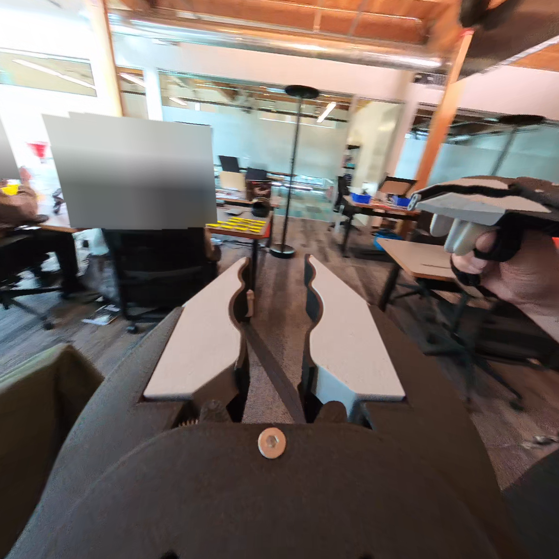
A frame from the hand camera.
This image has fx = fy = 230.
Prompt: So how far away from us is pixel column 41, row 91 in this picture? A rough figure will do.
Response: 4.3 m

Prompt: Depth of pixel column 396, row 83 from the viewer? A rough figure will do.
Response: 4.0 m

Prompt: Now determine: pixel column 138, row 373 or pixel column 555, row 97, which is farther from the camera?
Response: pixel column 555, row 97

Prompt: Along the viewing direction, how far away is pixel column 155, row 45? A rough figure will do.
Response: 3.9 m

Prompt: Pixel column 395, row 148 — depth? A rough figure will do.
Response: 4.5 m

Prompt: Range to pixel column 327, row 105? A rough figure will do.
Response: 4.6 m

